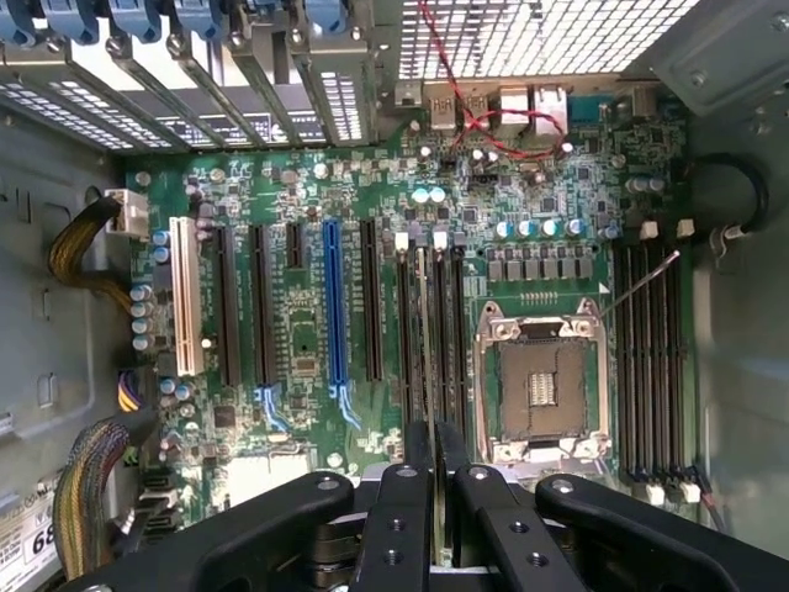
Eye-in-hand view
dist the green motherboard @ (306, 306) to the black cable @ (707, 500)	0.254 meters
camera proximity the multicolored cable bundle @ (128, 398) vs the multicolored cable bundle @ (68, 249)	the multicolored cable bundle @ (68, 249)
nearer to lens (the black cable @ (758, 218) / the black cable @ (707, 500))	the black cable @ (758, 218)
